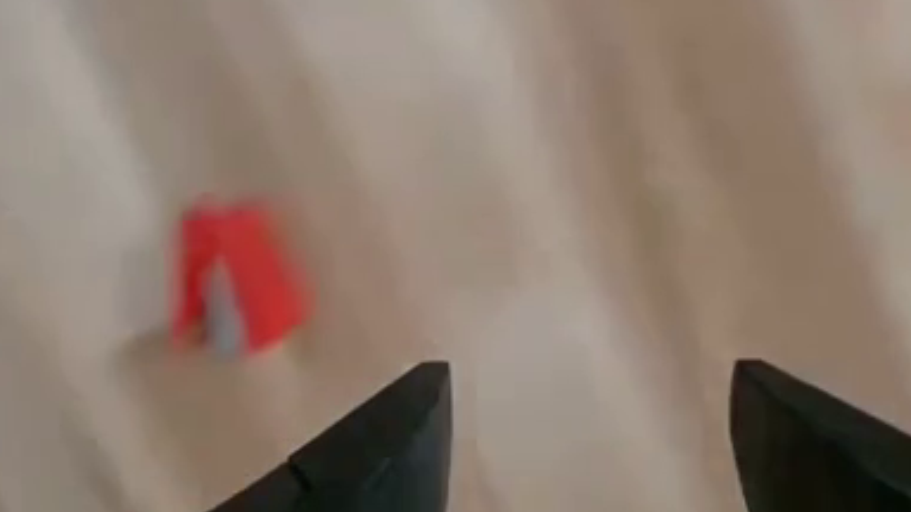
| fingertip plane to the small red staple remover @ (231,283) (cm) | 8.8 |
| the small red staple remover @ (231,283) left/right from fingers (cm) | left by 8.8 |
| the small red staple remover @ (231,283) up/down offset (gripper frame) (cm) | down by 2.0 |
